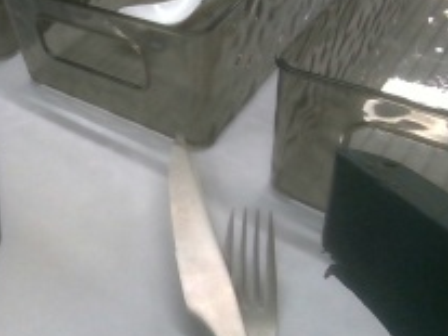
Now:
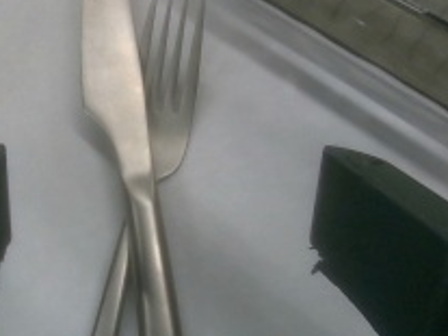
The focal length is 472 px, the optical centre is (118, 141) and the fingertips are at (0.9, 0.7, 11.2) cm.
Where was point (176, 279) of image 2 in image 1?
out of view
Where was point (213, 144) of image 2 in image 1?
[298, 333]
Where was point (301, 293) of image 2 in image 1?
out of view
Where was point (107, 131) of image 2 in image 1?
[209, 327]
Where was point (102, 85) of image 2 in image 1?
[199, 288]
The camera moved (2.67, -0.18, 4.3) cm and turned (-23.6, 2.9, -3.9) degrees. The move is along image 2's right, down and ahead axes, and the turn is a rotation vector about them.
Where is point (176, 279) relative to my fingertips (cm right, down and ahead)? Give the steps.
Match in image 1: out of view, so can't triangulate
Depth by eye ≈ 14.6 cm
Right of the camera = (x − centre x) × depth / focal length = (176 − 118) × 14.6 / 472 = 1.8 cm
Down from the camera = (y − centre y) × depth / focal length = (279 − 141) × 14.6 / 472 = 4.3 cm
Offset = (right, down, depth) − fingertips = (1.8, 4.3, 14.6) − (0.9, 0.7, 11.2) = (0.9, 3.6, 3.4) cm
Would closing now pinch that exact spot? no
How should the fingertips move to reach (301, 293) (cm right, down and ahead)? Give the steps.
Match in image 1: out of view, so can't triangulate
Depth by eye ≈ 14.1 cm
Right of the camera = (x − centre x) × depth / focal length = (301 − 118) × 14.1 / 472 = 5.5 cm
Down from the camera = (y − centre y) × depth / focal length = (293 − 141) × 14.1 / 472 = 4.5 cm
Offset = (right, down, depth) − fingertips = (5.5, 4.5, 14.1) − (0.9, 0.7, 11.2) = (4.6, 3.8, 2.9) cm
Would closing now pinch that exact spot? no
